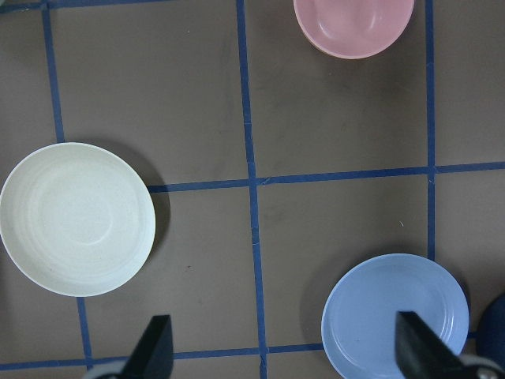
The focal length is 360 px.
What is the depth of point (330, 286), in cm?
50.7
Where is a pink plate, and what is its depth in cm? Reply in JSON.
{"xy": [351, 29], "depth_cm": 45.7}
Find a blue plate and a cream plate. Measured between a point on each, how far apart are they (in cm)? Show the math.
Blue plate: at (390, 283), depth ≈ 50.3 cm
Cream plate: at (77, 223), depth ≈ 48.6 cm
Difference in the image plane ≈ 43.1 cm
Depth difference = 50.3 - 48.6 = 1.7 cm
Distance = √(difference in the image plane² + depth difference²) = √(43.1² + 1.7²) = 43.1 cm
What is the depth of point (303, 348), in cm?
51.8
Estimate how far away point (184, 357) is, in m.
0.52
